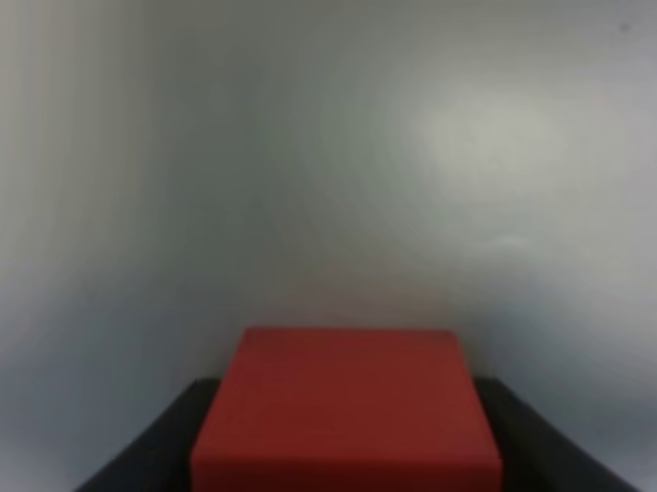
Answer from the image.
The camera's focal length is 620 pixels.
Determine how far the end effector tips are from the red block at 348,411. Tell me briefly.
The red block at 348,411 is located 31 millimetres from the end effector's fingertips.

